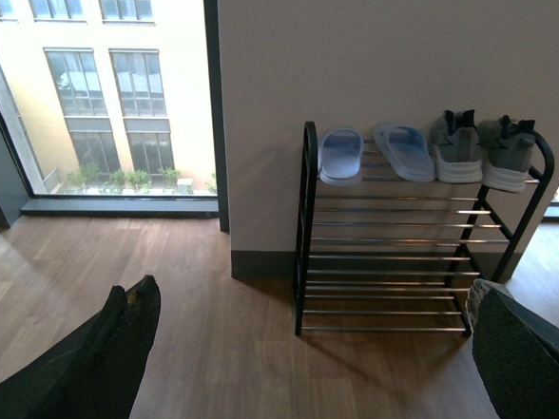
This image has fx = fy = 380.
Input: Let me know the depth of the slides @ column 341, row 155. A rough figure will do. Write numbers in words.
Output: Seventy-nine centimetres
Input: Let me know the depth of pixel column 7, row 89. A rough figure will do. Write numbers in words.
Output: One hundred thirty centimetres
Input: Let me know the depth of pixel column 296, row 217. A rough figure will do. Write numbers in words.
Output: Ninety-eight centimetres
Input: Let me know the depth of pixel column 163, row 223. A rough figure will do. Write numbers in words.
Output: One hundred forty-four centimetres
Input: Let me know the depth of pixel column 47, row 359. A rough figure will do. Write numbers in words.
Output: Seven centimetres
